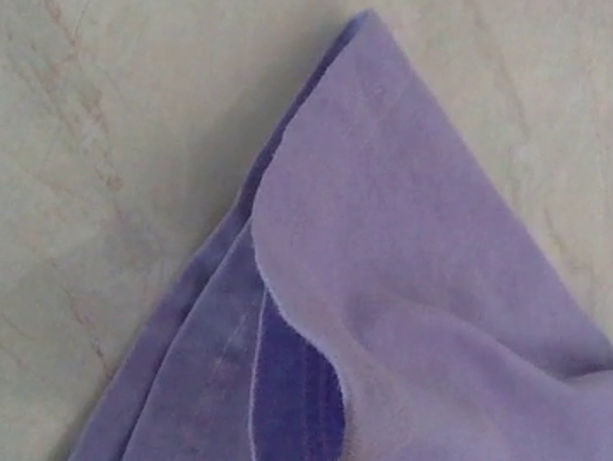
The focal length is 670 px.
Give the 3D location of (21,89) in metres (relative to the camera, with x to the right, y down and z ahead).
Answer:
(-0.061, -0.030, 0.147)

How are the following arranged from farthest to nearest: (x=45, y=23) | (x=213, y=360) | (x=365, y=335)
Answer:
(x=365, y=335)
(x=213, y=360)
(x=45, y=23)

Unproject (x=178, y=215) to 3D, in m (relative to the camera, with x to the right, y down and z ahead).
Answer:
(-0.032, -0.004, 0.169)

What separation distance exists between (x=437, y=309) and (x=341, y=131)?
0.066 meters

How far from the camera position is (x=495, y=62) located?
0.237m

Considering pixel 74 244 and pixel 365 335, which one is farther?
pixel 365 335

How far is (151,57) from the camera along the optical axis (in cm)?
16.4

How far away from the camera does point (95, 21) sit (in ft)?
0.511

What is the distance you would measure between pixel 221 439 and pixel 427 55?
0.133 m

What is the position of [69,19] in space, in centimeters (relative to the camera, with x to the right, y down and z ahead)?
(-5.2, -4.7, 15.2)

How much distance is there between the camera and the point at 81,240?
0.156 m

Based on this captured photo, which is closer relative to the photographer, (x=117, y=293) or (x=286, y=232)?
(x=117, y=293)

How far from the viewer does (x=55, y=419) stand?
15.3 centimetres

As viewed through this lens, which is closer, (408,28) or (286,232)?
(286,232)

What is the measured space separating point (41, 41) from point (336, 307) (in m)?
0.100

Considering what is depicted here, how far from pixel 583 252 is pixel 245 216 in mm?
163

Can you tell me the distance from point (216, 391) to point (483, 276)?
4.19 inches

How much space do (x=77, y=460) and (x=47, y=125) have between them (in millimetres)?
76

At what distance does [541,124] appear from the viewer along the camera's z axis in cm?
25.4

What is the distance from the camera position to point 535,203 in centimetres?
25.3

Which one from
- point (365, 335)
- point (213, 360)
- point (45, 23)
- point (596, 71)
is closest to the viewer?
point (45, 23)

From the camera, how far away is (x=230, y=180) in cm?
17.7

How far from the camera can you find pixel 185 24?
6.63 inches
